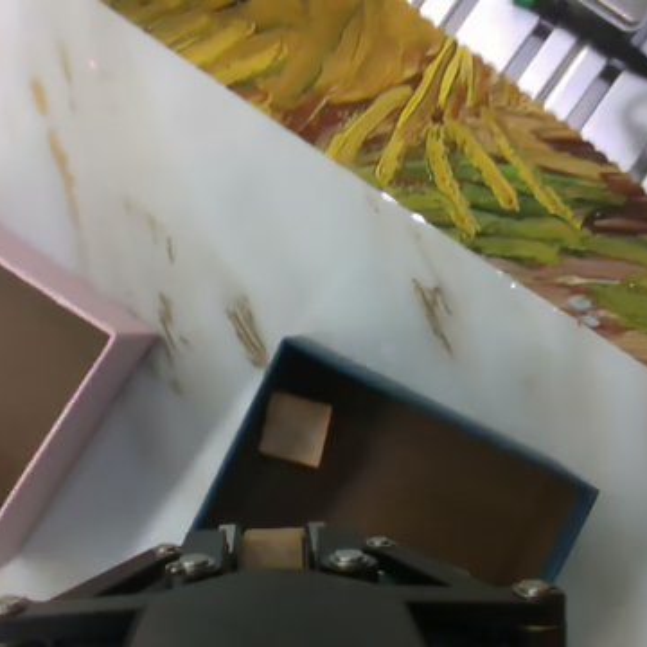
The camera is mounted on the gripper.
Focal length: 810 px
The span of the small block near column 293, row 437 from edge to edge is 0.03 metres.
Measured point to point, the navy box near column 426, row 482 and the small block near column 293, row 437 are 0.08 metres apart.
